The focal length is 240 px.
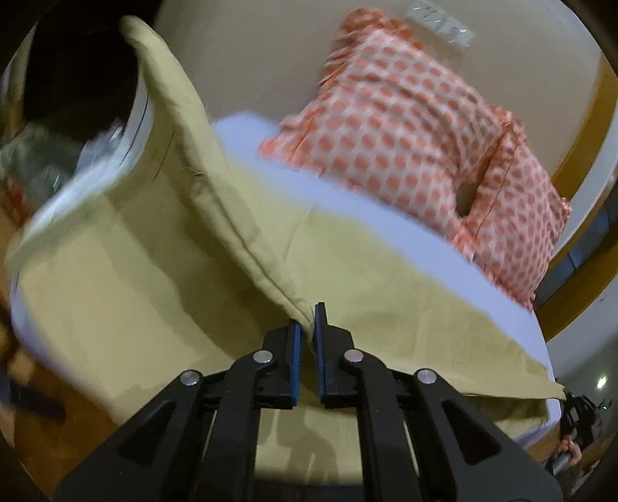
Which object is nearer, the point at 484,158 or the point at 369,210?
the point at 369,210

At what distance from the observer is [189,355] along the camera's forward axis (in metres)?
0.11

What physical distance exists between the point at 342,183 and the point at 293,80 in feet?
1.09

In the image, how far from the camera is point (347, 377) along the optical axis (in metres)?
0.07

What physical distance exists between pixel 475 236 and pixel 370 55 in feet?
1.64

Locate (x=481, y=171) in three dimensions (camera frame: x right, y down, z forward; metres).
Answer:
(0.472, -0.222, 0.495)

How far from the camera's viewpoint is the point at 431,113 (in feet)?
1.27

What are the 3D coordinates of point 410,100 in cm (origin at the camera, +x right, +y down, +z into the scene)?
(20.9, -31.2, 37.9)

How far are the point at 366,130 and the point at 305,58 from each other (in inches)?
11.26

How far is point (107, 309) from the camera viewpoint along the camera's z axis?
0.11 m

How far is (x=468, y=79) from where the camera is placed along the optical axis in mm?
375

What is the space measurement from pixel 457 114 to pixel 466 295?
38.9 cm

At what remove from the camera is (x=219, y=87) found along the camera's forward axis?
0.51 meters

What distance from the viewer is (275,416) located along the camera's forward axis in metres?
0.11

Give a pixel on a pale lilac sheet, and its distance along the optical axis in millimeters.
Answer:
(386, 216), 414 millimeters

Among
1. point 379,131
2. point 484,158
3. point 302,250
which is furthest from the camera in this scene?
point 484,158

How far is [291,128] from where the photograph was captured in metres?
0.42

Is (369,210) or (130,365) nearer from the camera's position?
(130,365)
